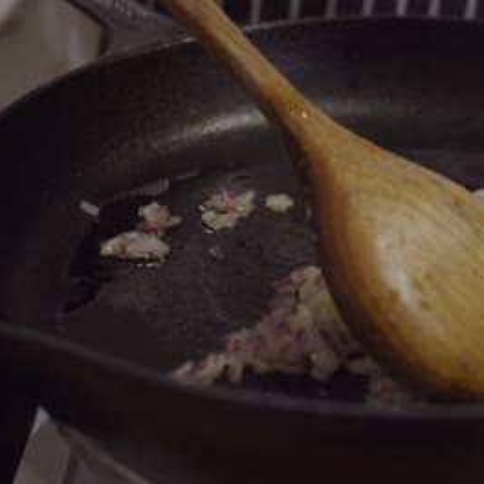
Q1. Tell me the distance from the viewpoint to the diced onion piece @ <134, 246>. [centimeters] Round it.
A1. I'd estimate 47 centimeters.

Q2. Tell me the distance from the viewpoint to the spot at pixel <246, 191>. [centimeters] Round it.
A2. I'd estimate 51 centimeters.

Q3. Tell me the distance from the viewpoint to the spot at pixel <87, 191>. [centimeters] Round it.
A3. I'd estimate 50 centimeters.

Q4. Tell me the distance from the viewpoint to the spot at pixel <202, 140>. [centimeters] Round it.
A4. I'd estimate 53 centimeters.

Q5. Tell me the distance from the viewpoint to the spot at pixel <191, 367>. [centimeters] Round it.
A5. I'd estimate 42 centimeters.

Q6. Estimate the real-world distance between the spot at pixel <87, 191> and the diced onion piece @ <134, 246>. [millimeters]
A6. Roughly 40 millimeters.

